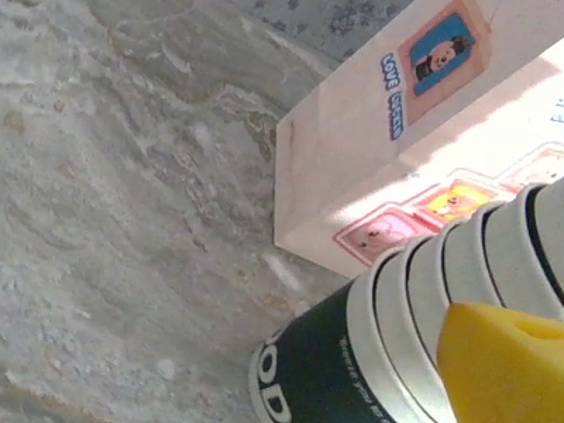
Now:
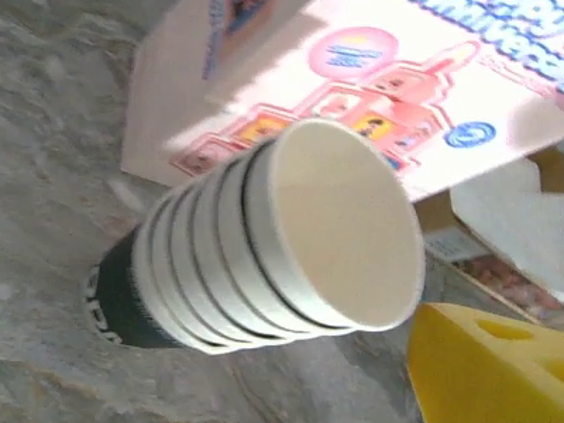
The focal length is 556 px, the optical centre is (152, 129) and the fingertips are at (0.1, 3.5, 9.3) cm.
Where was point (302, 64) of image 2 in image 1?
[520, 119]
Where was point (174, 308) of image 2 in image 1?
[414, 387]
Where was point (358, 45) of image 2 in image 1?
out of view
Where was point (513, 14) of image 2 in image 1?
out of view
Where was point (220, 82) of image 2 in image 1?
[417, 141]
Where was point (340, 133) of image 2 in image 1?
out of view
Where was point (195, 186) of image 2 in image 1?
[430, 239]
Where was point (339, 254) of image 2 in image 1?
out of view
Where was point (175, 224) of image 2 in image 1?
[412, 281]
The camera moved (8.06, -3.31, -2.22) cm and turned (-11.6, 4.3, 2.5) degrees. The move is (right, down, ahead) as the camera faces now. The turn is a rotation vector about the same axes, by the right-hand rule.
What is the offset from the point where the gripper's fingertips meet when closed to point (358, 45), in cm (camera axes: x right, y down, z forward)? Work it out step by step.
Same point in image 1: out of view, so can't triangulate
Depth ~ 28.7 cm
Right of the camera = (x - centre x) * depth / focal length = (358 - 152) * 28.7 / 556 = 10.6 cm
Down from the camera = (y - centre y) * depth / focal length = (45 - 129) * 28.7 / 556 = -4.3 cm
From the fingertips = (right, down, depth) - fingertips = (10.6, -4.3, 28.7) - (0.1, 3.5, 9.3) = (10.5, -7.8, 19.4) cm
Is that point where the fingertips would close? no
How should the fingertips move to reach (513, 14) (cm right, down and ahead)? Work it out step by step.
Same point in image 1: out of view, so can't triangulate
Depth ~ 26.2 cm
Right of the camera ~ 17.3 cm
Down from the camera ~ -5.5 cm
From the fingertips = (right, down, depth) - fingertips = (17.3, -5.5, 26.2) - (0.1, 3.5, 9.3) = (17.2, -9.0, 16.9) cm
Is that point where the fingertips would close? no
